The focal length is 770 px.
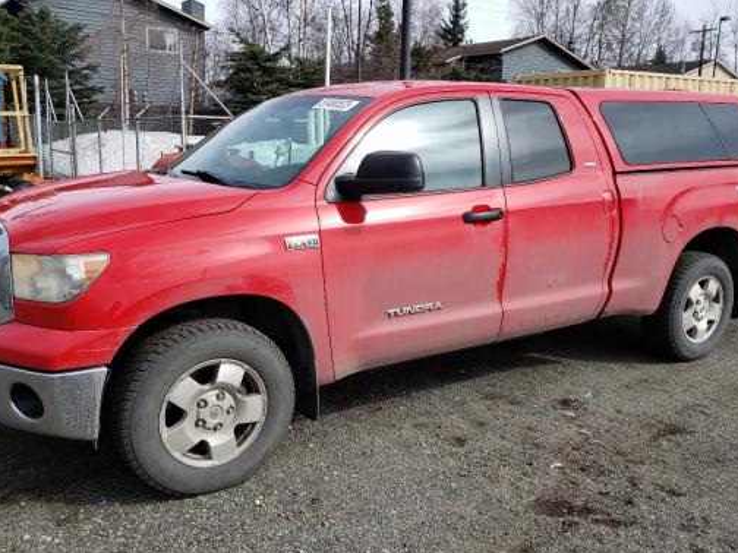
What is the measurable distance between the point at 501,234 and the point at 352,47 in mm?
42119

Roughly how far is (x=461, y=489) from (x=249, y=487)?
97cm

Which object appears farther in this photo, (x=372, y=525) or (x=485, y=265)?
(x=485, y=265)

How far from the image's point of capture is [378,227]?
3.71 m

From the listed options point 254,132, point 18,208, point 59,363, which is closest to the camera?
point 59,363

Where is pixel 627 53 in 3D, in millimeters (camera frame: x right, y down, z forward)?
(22151, -19117, 66366)

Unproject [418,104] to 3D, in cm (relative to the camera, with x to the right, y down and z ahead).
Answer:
(26, -90, 403)

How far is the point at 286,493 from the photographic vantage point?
3424 mm

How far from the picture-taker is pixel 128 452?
3.14 m

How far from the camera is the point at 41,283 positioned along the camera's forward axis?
3027 mm

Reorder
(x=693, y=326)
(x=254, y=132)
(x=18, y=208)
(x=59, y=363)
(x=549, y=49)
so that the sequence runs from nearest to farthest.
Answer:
(x=59, y=363), (x=18, y=208), (x=254, y=132), (x=693, y=326), (x=549, y=49)

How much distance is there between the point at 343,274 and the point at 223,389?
0.78 metres

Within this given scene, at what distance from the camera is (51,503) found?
3.29m

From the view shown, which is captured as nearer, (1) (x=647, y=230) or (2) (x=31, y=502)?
(2) (x=31, y=502)

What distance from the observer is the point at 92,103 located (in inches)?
1163

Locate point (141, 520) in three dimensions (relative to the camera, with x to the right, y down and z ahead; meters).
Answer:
(-0.95, 1.02, 3.18)

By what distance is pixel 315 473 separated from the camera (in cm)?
363

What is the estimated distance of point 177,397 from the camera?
126 inches

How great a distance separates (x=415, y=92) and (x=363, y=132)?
46 centimetres

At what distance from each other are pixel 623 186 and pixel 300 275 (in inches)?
90.9

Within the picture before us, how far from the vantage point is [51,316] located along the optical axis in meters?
3.01

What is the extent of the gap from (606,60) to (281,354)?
67763mm

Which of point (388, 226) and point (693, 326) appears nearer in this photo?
point (388, 226)
